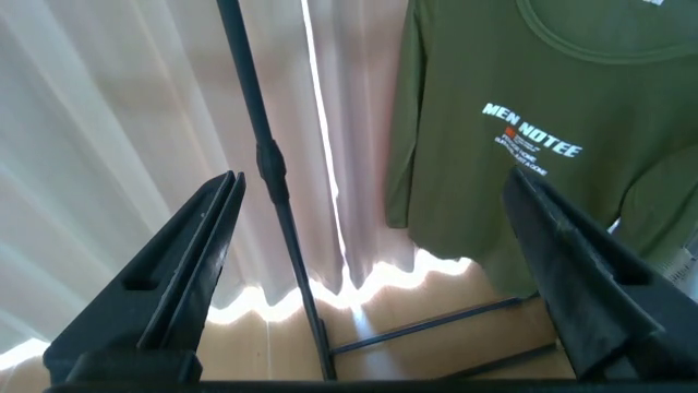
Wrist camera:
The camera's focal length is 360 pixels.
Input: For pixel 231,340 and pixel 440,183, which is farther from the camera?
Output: pixel 231,340
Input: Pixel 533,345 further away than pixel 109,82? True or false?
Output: true
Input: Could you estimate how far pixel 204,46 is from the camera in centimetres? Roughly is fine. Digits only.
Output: 56
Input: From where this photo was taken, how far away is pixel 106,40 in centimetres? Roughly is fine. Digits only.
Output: 52
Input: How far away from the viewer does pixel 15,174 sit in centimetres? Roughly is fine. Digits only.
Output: 64
